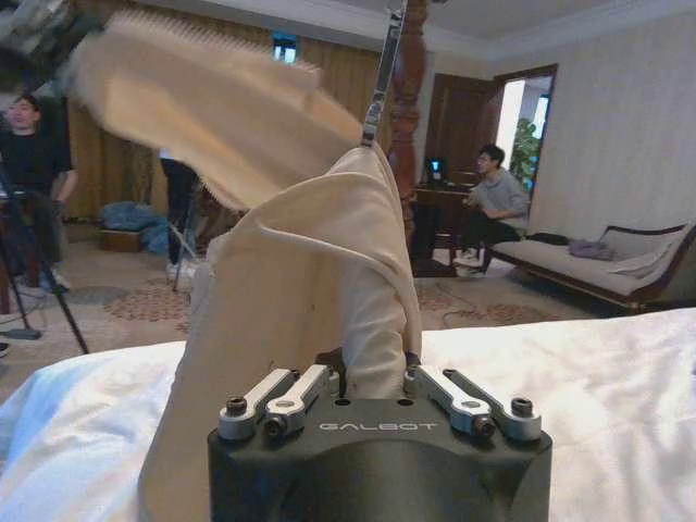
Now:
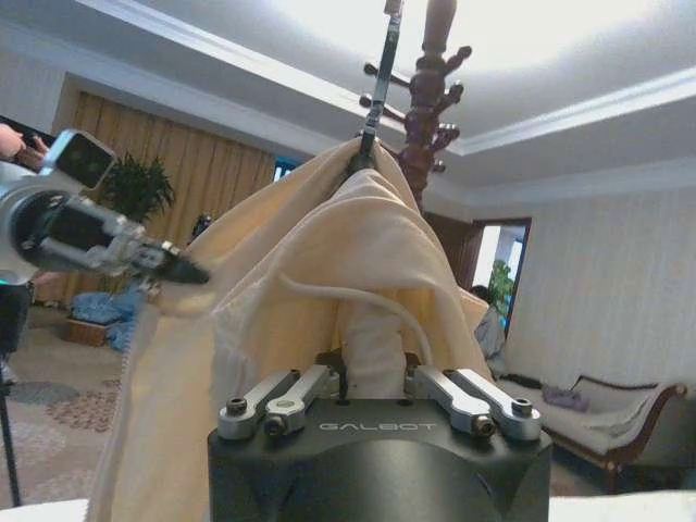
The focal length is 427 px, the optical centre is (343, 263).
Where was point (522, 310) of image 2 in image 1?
[548, 169]
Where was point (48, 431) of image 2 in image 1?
[109, 324]
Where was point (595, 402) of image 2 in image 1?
[621, 249]
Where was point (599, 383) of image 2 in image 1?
[627, 230]
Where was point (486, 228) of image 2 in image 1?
[508, 85]
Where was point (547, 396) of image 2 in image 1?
[573, 249]
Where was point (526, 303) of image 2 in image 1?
[553, 162]
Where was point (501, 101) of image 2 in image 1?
out of view
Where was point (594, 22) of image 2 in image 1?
out of view
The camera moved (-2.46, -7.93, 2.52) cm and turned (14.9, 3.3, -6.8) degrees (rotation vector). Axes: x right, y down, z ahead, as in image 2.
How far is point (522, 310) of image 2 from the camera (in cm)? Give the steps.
In image 1: (548, 169)
Lens distortion: small
With the camera's turn undone = (548, 169) rotated by (-14.9, -3.3, 6.8) degrees = (518, 305)
Shift in y = 305 − 310 = -5 px, too small to triangulate
Estimated depth ≈ 449.8 cm
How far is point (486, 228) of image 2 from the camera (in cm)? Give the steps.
In image 1: (508, 85)
Lens distortion: small
With the camera's turn undone = (508, 85) rotated by (-14.9, -3.3, 6.8) degrees = (483, 224)
Shift in y = 224 − 228 = -4 px, too small to triangulate
Estimated depth ≈ 537.5 cm
